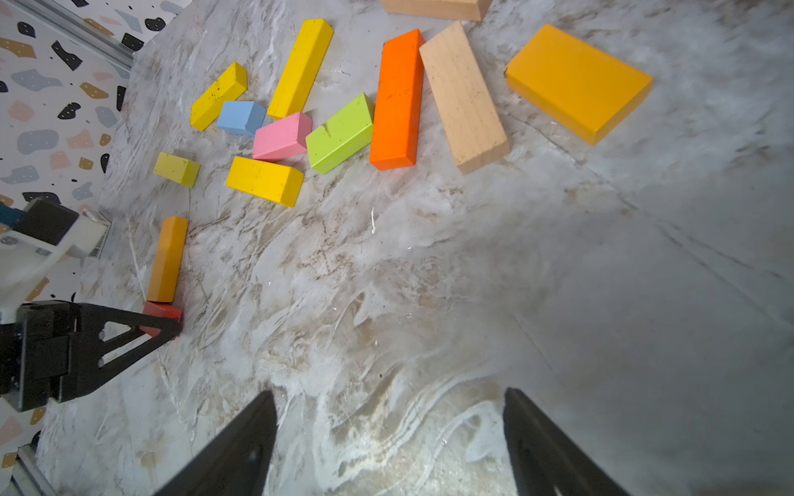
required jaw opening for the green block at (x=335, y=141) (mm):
33
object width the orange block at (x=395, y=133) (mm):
31
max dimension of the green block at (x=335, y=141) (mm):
61
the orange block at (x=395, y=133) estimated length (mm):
90
